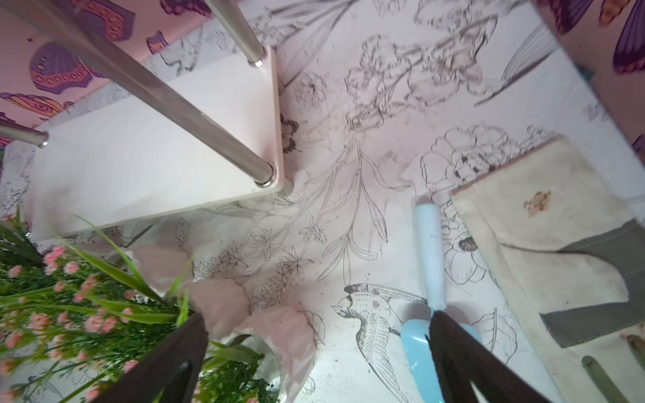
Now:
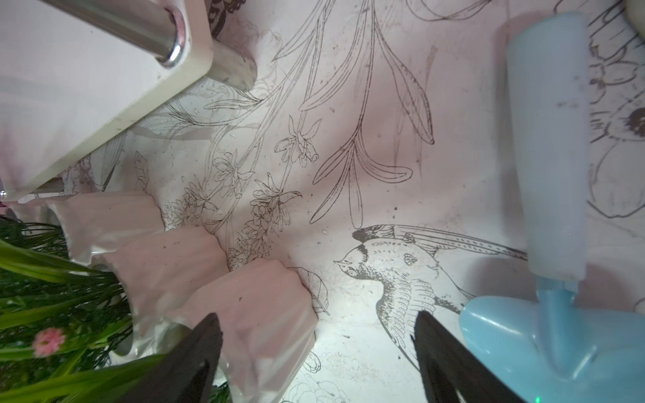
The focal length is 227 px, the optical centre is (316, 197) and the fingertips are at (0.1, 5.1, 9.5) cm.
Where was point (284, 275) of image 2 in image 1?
[298, 315]
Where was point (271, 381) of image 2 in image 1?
[297, 375]
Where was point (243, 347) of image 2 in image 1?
[286, 348]
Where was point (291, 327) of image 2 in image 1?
[306, 346]
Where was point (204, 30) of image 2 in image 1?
[283, 173]
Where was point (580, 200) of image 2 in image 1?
[442, 275]
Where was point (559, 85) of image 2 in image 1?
[430, 228]
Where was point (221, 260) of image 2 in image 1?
[246, 305]
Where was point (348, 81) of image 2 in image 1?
[346, 204]
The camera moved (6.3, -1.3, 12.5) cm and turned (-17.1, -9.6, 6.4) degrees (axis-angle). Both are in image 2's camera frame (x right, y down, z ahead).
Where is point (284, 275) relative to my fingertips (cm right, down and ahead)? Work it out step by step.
In image 1: (298, 315)
Lens distortion: small
Corrected for the turn = (298, 315) rotated by (17.1, 9.6, -6.4) degrees = (345, 238)
Parallax in x = 345 - 284 = 61 px
Pixels from centre = 345 - 316 = 29 px
Depth = (focal length · move right - pixels from centre · move ahead) / parallax = (227 · 6.3 - 29 · 12.5) / 61 = (1430.1 - 362.5) / 61 = 1067.6 / 61 = 17.5 cm
Right of the camera ≈ -2.4 cm
Down from the camera ≈ 5.6 cm
From the fingertips = (right, down, depth) - fingertips = (-2.4, 5.6, 17.5) - (0.1, 5.1, 9.5) = (-2.5, 0.5, 8.0) cm
Is that point where the fingertips would close? no
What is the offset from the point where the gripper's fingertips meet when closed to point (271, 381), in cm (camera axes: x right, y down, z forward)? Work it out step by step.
In image 1: (297, 375)
Lens distortion: small
Corrected for the turn = (297, 375) rotated by (17.1, 9.6, -6.4) degrees = (349, 284)
Parallax in y = 284 - 381 = -97 px
Pixels from centre = 284 - 197 = 87 px
Depth = (focal length · move down - pixels from centre · move ahead) / parallax = (227 · (-1.3) - 87 · 12.5) / (-97) = (-295.1 - 1087.5) / (-97) = -1382.6 / (-97) = 14.3 cm
Right of the camera ≈ -2.8 cm
Down from the camera ≈ 10.8 cm
From the fingertips = (right, down, depth) - fingertips = (-2.8, 10.8, 14.3) - (0.1, 5.1, 9.5) = (-2.9, 5.7, 4.8) cm
Is that point where the fingertips would close? no
